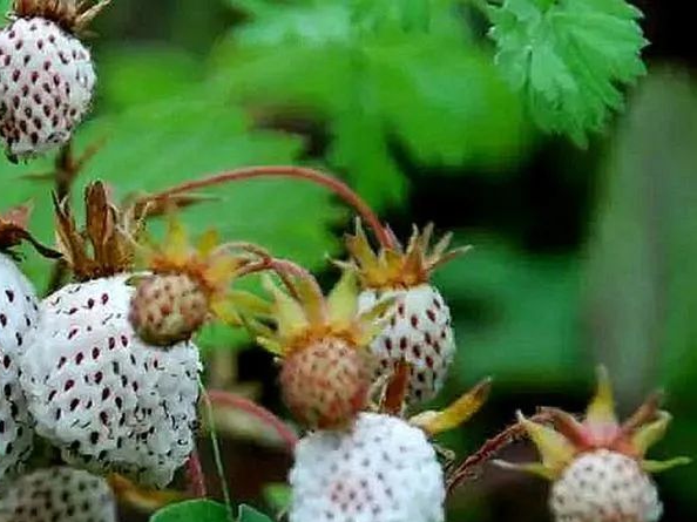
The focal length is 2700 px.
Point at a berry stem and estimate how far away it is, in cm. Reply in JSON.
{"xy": [289, 174], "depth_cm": 24.9}
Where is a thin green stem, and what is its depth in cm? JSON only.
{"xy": [216, 448], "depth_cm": 24.6}
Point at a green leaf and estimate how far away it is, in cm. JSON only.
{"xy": [383, 97], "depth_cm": 31.8}
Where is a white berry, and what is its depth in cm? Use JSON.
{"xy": [365, 500], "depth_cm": 21.2}
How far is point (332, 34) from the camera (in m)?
0.328
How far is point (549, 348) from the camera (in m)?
0.367
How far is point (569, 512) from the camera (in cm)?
22.2
